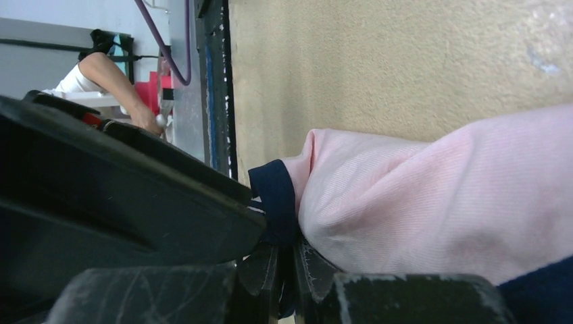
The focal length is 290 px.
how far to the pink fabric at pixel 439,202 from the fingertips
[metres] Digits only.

0.086

